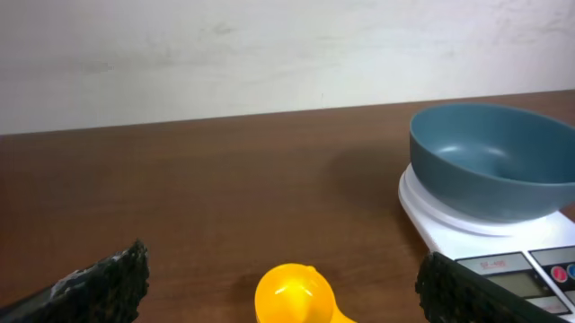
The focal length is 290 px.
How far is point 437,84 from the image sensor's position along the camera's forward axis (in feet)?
2.06

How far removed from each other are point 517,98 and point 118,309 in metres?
0.80

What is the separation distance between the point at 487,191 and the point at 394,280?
0.12m

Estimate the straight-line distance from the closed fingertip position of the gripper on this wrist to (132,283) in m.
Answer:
0.05

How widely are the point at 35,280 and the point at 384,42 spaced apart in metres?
0.64

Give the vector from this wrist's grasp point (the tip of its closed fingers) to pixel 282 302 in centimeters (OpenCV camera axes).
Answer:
(-0.4, 8.7, 15.4)

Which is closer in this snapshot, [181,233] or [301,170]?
[181,233]

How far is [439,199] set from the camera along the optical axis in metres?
0.30

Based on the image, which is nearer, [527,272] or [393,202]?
[527,272]

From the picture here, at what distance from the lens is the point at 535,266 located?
0.26m

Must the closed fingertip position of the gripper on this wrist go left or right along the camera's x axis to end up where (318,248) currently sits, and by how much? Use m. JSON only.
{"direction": "right", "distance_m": 0.034}

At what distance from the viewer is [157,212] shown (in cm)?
37.7

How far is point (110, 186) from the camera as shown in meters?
0.43

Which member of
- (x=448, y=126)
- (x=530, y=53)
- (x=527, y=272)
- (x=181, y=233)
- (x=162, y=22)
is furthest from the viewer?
(x=530, y=53)

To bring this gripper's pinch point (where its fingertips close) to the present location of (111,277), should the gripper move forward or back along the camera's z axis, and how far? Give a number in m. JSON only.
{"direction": "back", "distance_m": 0.019}

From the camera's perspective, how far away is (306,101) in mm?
622

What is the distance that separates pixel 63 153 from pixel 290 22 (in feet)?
1.56

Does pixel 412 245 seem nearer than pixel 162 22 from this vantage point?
Yes

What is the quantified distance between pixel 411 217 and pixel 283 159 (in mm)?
215

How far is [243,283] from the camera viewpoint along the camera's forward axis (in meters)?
0.28

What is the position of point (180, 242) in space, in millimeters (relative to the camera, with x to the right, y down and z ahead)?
(-123, 92, 332)

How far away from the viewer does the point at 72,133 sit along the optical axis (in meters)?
0.59

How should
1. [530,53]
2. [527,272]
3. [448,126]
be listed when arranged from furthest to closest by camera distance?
[530,53] → [448,126] → [527,272]

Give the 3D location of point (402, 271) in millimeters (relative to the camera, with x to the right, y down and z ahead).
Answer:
(113, 108, 286)

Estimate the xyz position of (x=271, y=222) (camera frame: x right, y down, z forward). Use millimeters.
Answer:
(-20, 73, 353)

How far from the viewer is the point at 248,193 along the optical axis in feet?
1.31

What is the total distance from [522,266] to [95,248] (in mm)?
435
